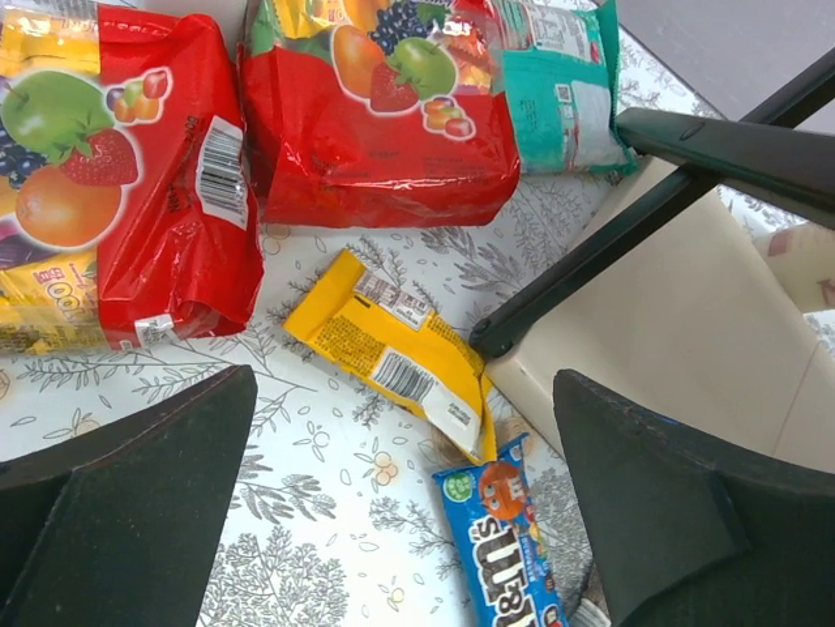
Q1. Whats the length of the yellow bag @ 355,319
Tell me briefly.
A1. Probably 12 cm.

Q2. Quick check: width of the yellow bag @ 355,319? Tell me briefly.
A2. About 5 cm.

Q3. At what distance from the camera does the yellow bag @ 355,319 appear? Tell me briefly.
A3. Close to 26 cm.

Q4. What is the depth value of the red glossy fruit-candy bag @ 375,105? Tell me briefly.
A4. Looks like 25 cm.

